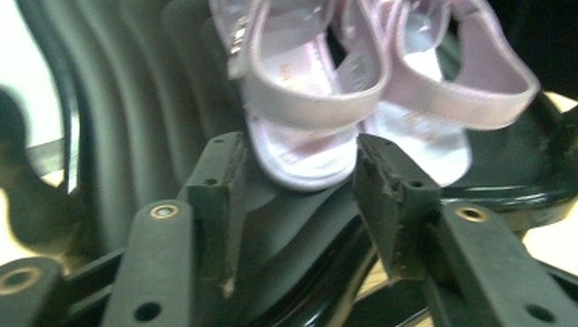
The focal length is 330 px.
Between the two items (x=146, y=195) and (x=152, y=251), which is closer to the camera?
(x=152, y=251)

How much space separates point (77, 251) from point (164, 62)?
0.110m

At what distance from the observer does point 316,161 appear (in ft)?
0.535

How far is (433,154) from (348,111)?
2.39 inches

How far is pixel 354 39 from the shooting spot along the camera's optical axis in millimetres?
164

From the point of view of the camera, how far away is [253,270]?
0.484 ft

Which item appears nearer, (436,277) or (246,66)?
(436,277)

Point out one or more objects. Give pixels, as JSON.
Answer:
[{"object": "pink sandals", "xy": [353, 89]}]

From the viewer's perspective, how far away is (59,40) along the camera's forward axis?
0.188 metres

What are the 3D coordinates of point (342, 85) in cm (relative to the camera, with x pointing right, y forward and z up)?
(2.8, 17.7, 4.1)

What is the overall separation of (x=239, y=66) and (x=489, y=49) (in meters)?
0.113

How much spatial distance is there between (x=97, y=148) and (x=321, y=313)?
0.129 metres

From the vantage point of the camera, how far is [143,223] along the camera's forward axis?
0.234 feet

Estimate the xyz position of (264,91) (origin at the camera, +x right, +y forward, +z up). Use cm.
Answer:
(-0.9, 12.8, 2.8)

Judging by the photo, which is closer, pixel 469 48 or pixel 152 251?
pixel 152 251

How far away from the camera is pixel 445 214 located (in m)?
0.074

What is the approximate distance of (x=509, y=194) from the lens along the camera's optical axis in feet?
0.547

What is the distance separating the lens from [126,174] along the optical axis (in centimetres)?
15.7
